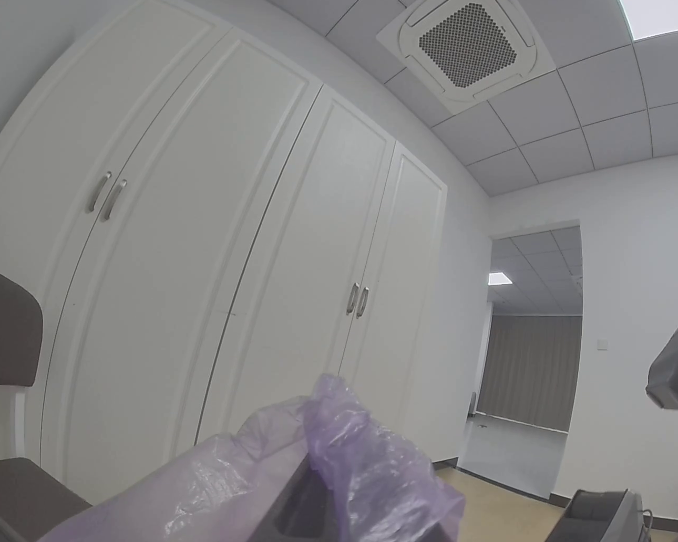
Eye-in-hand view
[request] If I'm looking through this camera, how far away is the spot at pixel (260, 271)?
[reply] 75.1 centimeters
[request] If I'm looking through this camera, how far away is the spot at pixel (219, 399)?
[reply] 64.4 centimeters
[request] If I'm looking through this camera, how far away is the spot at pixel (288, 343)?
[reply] 77.6 centimeters
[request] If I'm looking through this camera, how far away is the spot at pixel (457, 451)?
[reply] 215.9 centimeters
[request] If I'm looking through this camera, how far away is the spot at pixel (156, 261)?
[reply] 59.7 centimeters
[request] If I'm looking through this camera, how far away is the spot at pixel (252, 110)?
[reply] 77.7 centimeters
